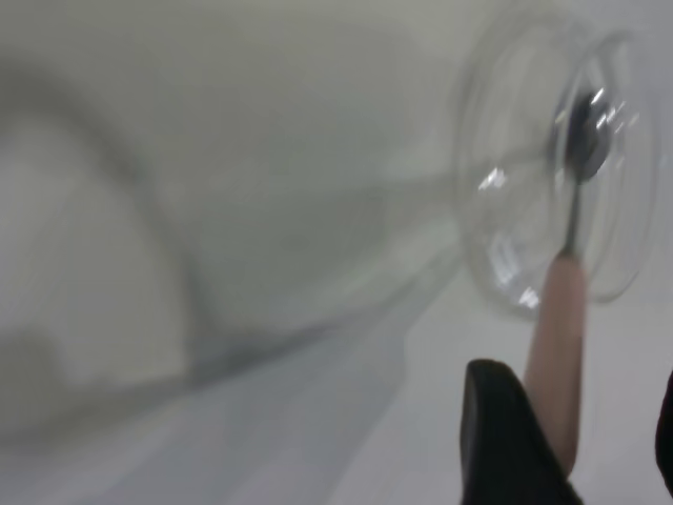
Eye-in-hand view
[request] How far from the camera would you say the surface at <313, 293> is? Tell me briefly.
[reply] The depth of the surface at <313, 293> is 14.2 centimetres.
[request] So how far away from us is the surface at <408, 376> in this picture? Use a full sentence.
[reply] The distance between the camera and the surface at <408, 376> comes out to 16.8 centimetres.
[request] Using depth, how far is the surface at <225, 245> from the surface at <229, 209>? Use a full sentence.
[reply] distance from the surface at <225, 245> to the surface at <229, 209> is roughly 0.7 centimetres
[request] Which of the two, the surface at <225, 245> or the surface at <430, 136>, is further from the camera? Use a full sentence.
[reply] Of the surface at <225, 245> and the surface at <430, 136>, the one with the larger depth is the surface at <430, 136>.
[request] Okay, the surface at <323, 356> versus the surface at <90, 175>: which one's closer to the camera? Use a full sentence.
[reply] Out of the surface at <323, 356> and the surface at <90, 175>, closest to the camera is the surface at <90, 175>.
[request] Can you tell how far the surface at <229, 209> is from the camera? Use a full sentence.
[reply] As far as I can tell, the surface at <229, 209> is 12.3 centimetres from the camera.
